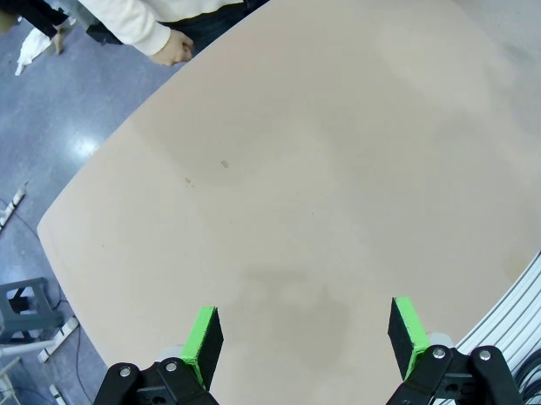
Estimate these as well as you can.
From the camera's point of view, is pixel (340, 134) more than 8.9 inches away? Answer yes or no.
yes
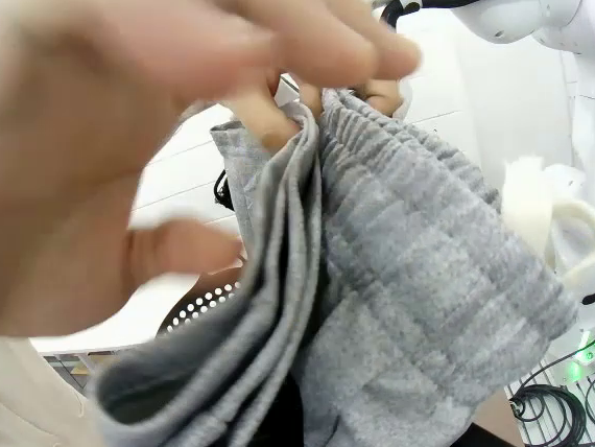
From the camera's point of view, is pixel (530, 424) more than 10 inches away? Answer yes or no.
yes
